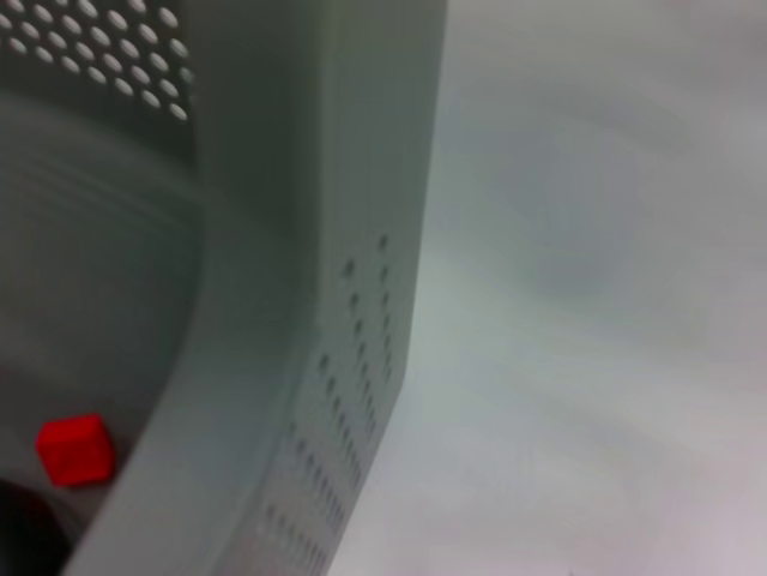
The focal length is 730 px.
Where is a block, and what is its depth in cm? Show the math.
Pixel: (76, 448)
Opposite edges: (70, 418), (82, 488)
Span in the image = sqrt((82 - 70)^2 + (488 - 418)^2) = 71 px
Actual span ≈ 2.0 cm
Depth = focal length * actual span / span in the image = 730 * 2.0 / 71 = 20.6 cm
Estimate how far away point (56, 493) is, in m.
0.20
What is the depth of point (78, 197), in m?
0.25
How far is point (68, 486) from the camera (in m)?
0.20
